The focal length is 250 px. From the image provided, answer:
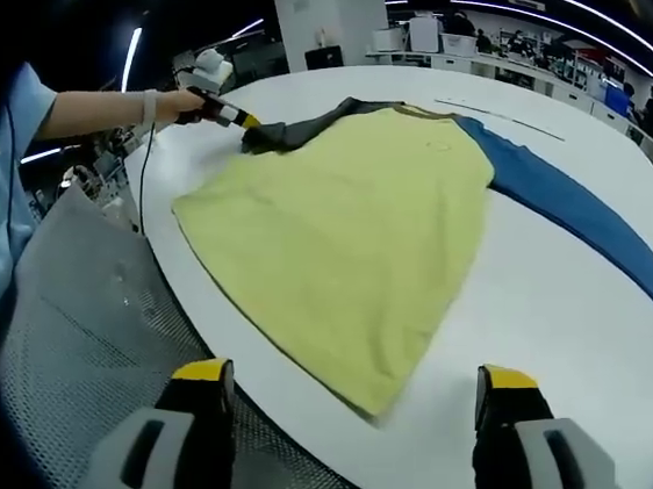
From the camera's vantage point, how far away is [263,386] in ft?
0.431

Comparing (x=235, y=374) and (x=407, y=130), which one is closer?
(x=235, y=374)

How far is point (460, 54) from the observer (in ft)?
4.796

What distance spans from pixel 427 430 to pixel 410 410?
1.5cm

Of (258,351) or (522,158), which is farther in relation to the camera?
(522,158)

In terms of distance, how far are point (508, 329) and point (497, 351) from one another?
0.017 m

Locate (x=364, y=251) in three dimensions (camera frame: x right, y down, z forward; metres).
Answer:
(0.028, 0.005, 0.181)

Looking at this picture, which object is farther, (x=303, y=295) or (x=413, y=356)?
(x=303, y=295)

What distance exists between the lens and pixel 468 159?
0.241m

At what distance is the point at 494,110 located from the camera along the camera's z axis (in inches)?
14.41

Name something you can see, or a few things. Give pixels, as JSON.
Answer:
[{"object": "blue sleeve", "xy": [582, 221]}]

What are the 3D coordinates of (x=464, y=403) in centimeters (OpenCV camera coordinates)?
(7.3, 8.8, 9.8)

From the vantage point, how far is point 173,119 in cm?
33.3

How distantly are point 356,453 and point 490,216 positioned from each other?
214 mm

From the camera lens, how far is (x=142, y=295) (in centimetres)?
21.4

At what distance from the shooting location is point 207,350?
161 mm

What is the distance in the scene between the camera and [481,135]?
11.10 inches
